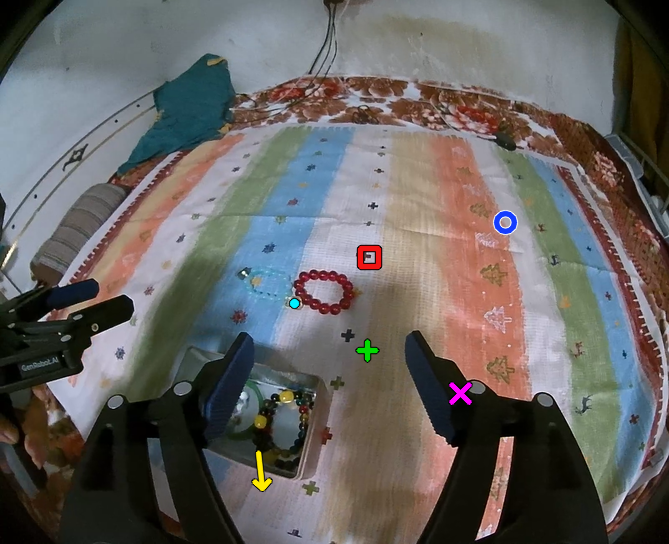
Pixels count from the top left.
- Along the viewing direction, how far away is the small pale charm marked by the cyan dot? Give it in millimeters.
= 318
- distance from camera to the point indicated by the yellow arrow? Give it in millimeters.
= 177
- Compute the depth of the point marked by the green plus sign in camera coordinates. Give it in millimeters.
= 271
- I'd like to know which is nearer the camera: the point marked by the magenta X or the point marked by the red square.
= point marked by the magenta X
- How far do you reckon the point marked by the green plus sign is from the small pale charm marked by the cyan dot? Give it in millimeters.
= 108
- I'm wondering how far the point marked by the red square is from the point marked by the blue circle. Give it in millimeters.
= 259
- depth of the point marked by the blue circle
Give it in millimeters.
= 368
